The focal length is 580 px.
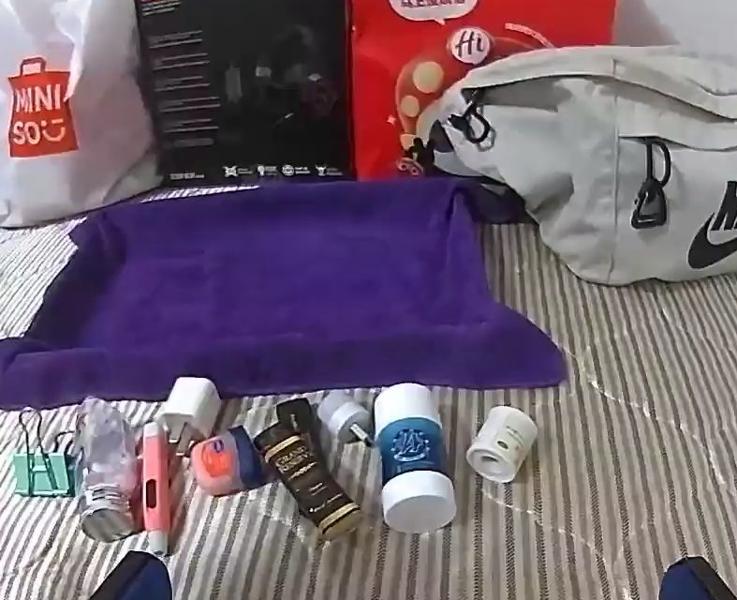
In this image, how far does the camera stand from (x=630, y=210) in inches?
15.21

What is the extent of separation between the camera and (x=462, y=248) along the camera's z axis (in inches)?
17.01

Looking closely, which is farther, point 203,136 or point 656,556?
point 203,136

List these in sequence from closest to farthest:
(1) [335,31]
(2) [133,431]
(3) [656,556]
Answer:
(3) [656,556] < (2) [133,431] < (1) [335,31]

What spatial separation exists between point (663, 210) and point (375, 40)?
0.28 metres

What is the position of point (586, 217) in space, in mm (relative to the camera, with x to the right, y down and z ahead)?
(158, -65, 400)

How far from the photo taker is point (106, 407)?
1.072 feet

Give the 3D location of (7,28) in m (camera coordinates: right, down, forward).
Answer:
(-0.370, -0.293, 0.461)

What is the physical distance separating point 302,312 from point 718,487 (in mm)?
303

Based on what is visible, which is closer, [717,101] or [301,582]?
[301,582]

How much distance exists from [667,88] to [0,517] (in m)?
0.54

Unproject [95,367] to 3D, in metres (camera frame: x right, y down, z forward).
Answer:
(-0.182, 0.039, 0.350)

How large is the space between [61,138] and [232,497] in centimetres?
41.7

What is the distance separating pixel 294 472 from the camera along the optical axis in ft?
0.93

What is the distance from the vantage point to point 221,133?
0.57m

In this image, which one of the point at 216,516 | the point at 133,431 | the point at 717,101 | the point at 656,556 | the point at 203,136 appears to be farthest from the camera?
the point at 203,136

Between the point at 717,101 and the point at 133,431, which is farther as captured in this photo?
the point at 717,101

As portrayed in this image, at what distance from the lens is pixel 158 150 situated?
0.59 meters

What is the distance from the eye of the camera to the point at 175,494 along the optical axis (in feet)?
0.99

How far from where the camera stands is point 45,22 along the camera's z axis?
18.54 inches

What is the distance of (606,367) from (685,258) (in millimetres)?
127

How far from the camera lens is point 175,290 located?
0.45m

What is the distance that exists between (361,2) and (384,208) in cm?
18.8
